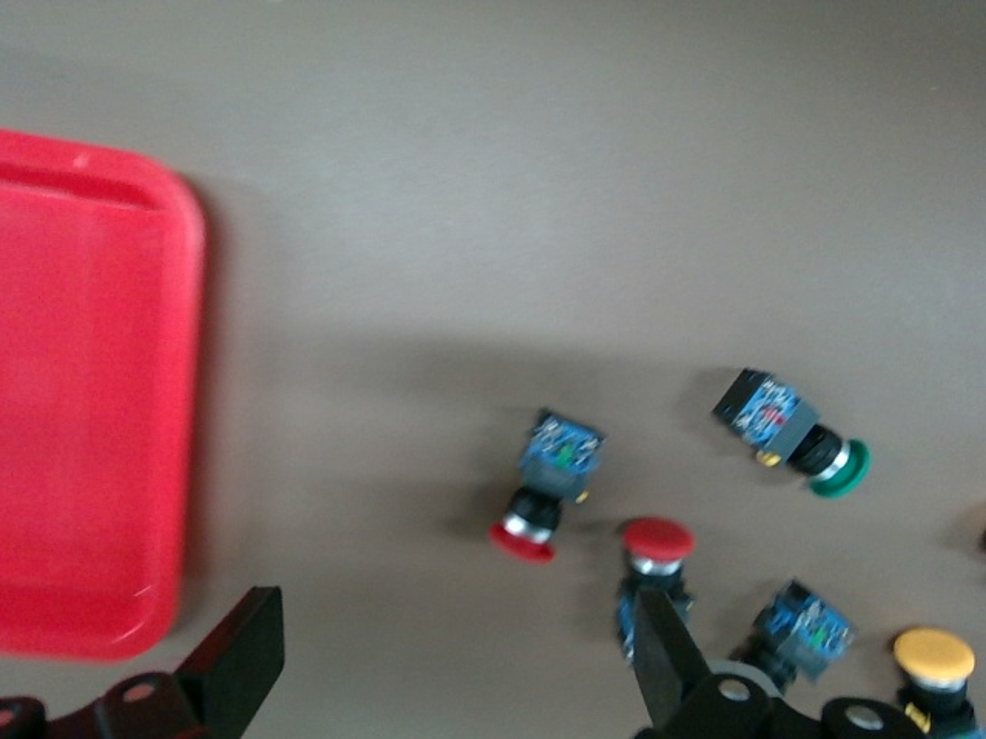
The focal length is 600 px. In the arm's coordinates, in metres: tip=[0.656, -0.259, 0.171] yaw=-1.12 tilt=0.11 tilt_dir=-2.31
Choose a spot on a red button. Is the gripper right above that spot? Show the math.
Red button: pixel (658, 539)
Where the gripper would land: (465, 427)
Error right in the image ~ 0.105 m
Error up in the image ~ -0.062 m
Image right, in the arm's axes = (cos(yaw), sin(yaw)) = (cos(-1.12), sin(-1.12)) = (0.436, -0.900)
Image up, in the arm's axes = (-sin(yaw), cos(yaw)) = (0.900, 0.436)
Move = error right * image right + error up * image up = 0.105 * (0.436, -0.900) + (-0.062) * (0.900, 0.436) = (-0.010, -0.122) m
Goal = tip + move = (0.656, -0.259) + (-0.010, -0.122) = (0.646, -0.381) m
Length of the move = sqrt((-0.010)**2 + (-0.122)**2) = 0.122 m
Lined up (within 0.02 m)? 0.122 >= 0.02, so no
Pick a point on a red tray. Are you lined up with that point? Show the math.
Red tray: pixel (100, 227)
Where the gripper would land: (465, 427)
Error right in the image ~ -0.186 m
Error up in the image ~ 0.114 m
Image right, in the arm's axes = (cos(yaw), sin(yaw)) = (cos(-1.12), sin(-1.12)) = (0.436, -0.900)
Image up, in the arm's axes = (-sin(yaw), cos(yaw)) = (0.900, 0.436)
Move = error right * image right + error up * image up = -0.186 * (0.436, -0.900) + 0.114 * (0.900, 0.436) = (0.022, 0.217) m
Goal = tip + move = (0.656, -0.259) + (0.022, 0.217) = (0.678, -0.042) m
Length of the move = sqrt(0.022**2 + 0.217**2) = 0.218 m
Lined up (within 0.02 m)? 0.218 >= 0.02, so no
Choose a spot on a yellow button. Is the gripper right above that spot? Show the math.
Yellow button: pixel (935, 655)
Where the gripper would land: (465, 427)
Error right in the image ~ 0.277 m
Error up in the image ~ -0.146 m
Image right, in the arm's axes = (cos(yaw), sin(yaw)) = (cos(-1.12), sin(-1.12)) = (0.436, -0.900)
Image up, in the arm's axes = (-sin(yaw), cos(yaw)) = (0.900, 0.436)
Move = error right * image right + error up * image up = 0.277 * (0.436, -0.900) + (-0.146) * (0.900, 0.436) = (-0.011, -0.313) m
Goal = tip + move = (0.656, -0.259) + (-0.011, -0.313) = (0.645, -0.572) m
Length of the move = sqrt((-0.011)**2 + (-0.313)**2) = 0.313 m
Lined up (within 0.02 m)? 0.313 >= 0.02, so no
